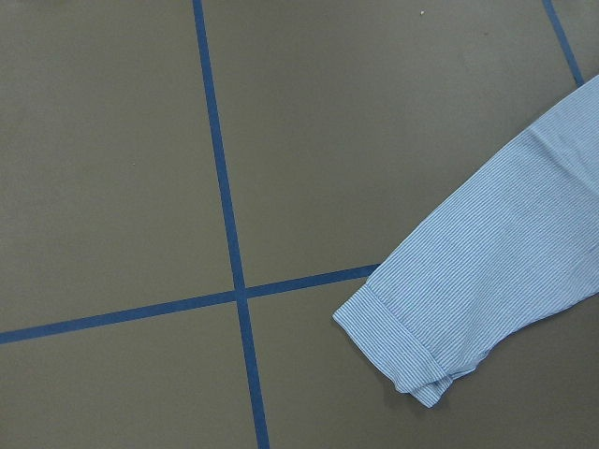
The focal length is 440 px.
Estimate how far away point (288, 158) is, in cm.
44.3
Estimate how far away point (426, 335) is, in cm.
39.7
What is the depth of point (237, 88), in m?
0.46
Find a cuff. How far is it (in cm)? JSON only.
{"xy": [381, 337], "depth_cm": 39.8}
